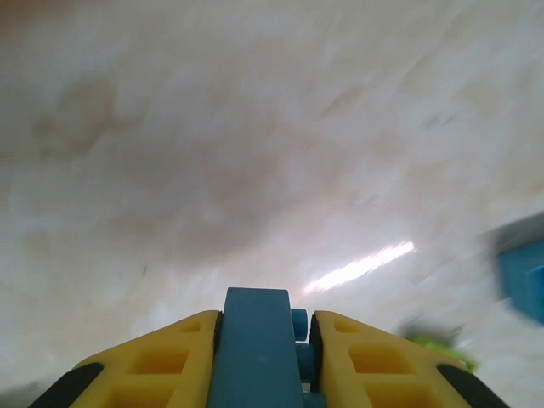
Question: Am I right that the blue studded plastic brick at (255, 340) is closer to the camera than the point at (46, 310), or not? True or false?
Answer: True.

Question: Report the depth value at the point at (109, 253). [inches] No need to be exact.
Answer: Estimated at 6 in.

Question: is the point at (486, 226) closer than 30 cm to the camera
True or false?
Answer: True.

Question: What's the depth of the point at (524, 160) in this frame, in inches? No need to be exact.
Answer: Its depth is about 7 in.

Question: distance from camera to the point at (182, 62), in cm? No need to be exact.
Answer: 14 cm or so.

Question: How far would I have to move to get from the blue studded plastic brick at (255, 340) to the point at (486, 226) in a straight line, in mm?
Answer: Somewhere around 150 mm.

